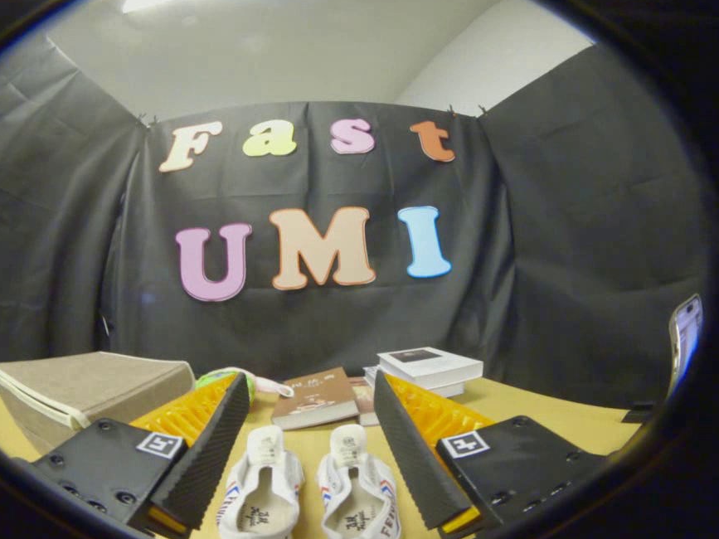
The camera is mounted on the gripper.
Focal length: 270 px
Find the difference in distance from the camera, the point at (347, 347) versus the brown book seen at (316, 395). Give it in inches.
15.9 in.
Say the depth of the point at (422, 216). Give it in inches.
40.3 in.
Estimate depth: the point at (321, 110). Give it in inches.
41.3 in.
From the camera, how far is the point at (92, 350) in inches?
24.2 in.
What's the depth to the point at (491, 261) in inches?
40.1 in.
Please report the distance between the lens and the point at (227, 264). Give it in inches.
34.3 in.
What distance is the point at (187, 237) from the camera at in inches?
33.6 in.
